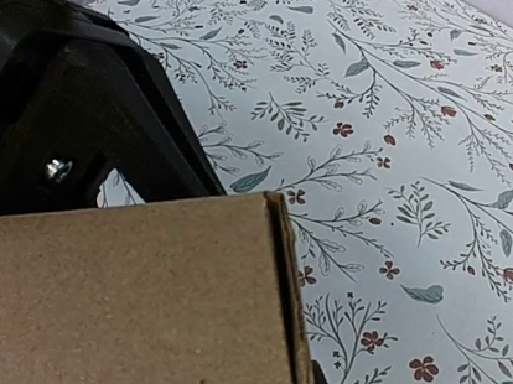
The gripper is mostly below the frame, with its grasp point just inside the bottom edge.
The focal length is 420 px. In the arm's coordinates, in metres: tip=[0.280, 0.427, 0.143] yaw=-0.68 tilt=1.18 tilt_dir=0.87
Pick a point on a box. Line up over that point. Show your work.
Box: pixel (130, 333)
Going straight down, the gripper lands at: (288, 378)
Error right in the image ≈ -0.026 m
Error up in the image ≈ -0.006 m (measured parallel to the ground, though from here the point appears above the landing spot)
Image right, in the arm's axes = (cos(yaw), sin(yaw)) = (cos(-0.68), sin(-0.68)) = (0.778, -0.629)
Image up, in the arm's axes = (-sin(yaw), cos(yaw)) = (0.629, 0.778)
Move = error right * image right + error up * image up = -0.026 * (0.778, -0.629) + (-0.006) * (0.629, 0.778) = (-0.024, 0.012) m
Target = tip + move = (0.280, 0.427) + (-0.024, 0.012) = (0.256, 0.439) m
Distance to move = sqrt((-0.024)^2 + 0.012^2) = 0.027 m
Already lined up (within 0.02 m)? 0.027 >= 0.02, so no
